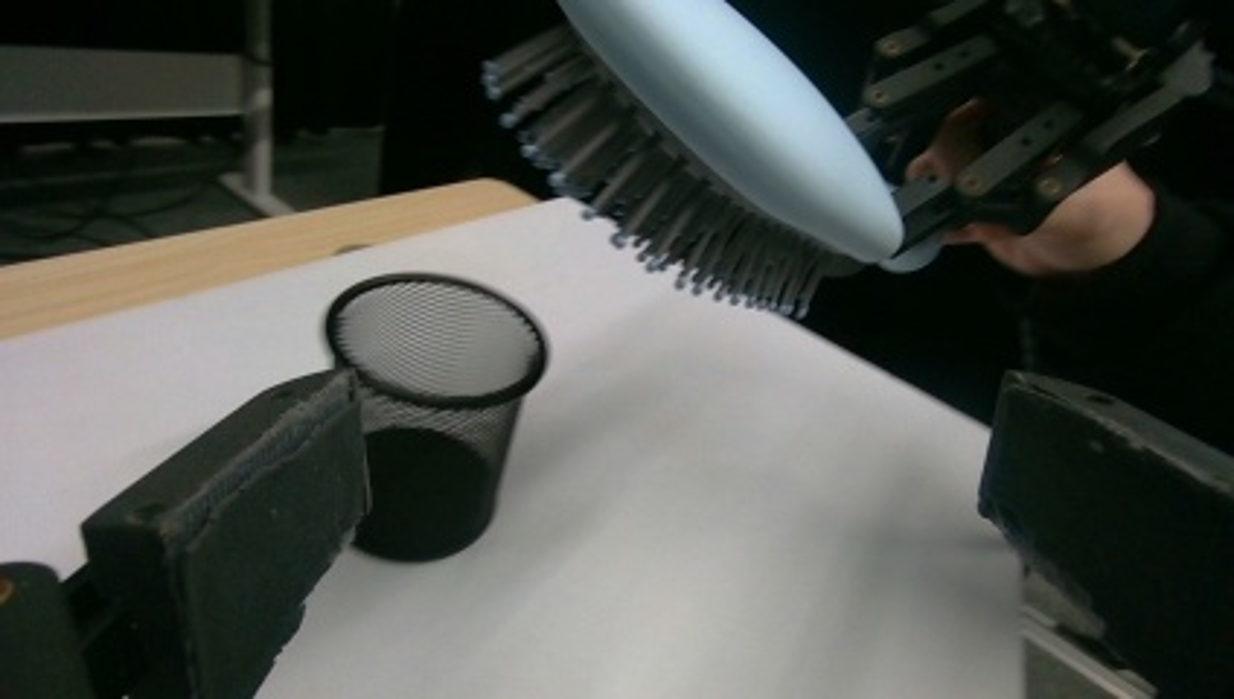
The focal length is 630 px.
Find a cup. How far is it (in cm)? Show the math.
Pixel: (443, 348)
Endpoints: (428, 275), (463, 547)
Size in the image = √((463 − 428)² + (547 − 275)²) = 274 px
True size ≈ 12.5 cm
Depth = focal length × true size / size in the image = 630 × 12.5 / 274 = 28.7 cm
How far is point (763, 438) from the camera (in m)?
0.440
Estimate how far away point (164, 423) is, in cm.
29.8
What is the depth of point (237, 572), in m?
0.061
